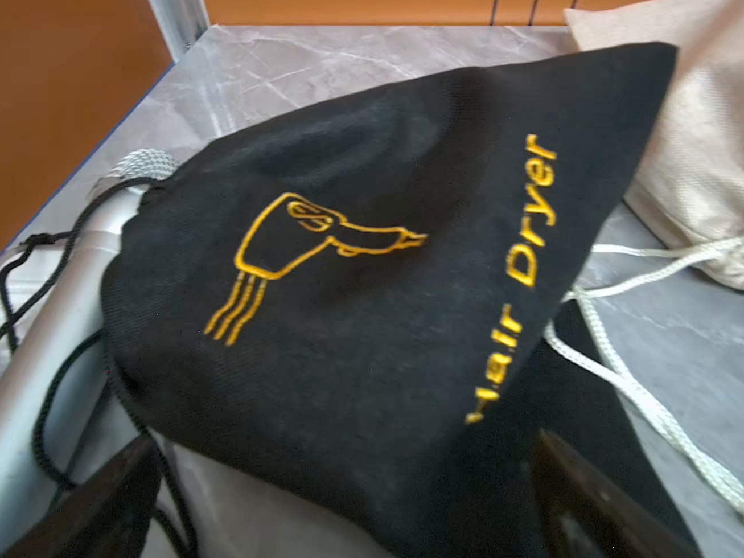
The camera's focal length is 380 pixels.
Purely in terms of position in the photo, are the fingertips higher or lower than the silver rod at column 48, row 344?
Lower
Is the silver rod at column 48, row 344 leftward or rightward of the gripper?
Left
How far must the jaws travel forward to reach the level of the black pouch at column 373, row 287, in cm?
Roughly 2.9 centimetres
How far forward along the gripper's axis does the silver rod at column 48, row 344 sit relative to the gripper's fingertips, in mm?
Roughly 49 millimetres
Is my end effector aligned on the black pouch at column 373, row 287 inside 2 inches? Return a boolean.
True
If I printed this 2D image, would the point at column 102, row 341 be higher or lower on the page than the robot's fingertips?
Higher
